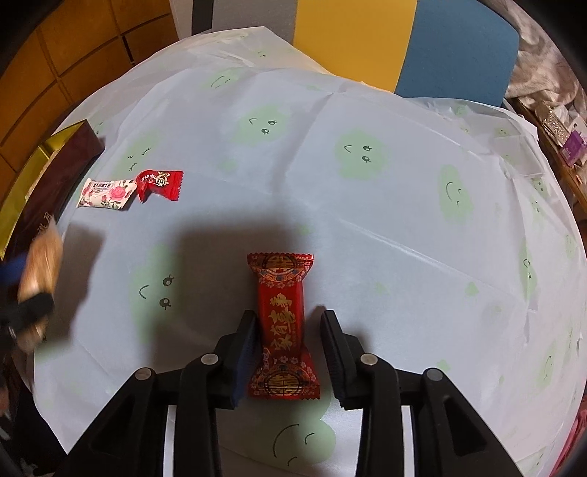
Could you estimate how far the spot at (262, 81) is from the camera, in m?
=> It's 0.212m away.
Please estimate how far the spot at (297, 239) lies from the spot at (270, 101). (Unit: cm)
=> About 16.8cm apart.
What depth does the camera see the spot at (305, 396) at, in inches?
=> Approximately 3.9in.
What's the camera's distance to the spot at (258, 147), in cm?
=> Depth: 17.3cm.
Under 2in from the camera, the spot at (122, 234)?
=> no
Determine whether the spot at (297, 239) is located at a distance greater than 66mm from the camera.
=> yes
